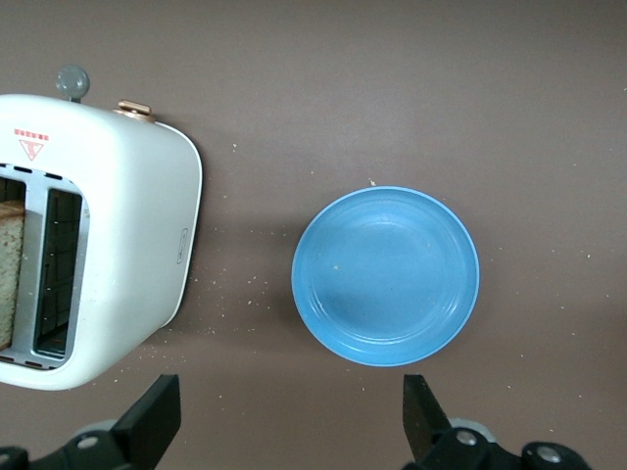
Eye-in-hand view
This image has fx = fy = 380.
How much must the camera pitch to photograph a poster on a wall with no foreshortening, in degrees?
81
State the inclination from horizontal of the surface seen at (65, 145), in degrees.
3
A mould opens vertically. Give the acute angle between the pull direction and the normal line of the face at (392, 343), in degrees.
28
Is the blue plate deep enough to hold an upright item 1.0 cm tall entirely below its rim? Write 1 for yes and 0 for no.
1
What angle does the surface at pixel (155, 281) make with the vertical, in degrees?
0
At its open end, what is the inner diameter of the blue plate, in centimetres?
18.7
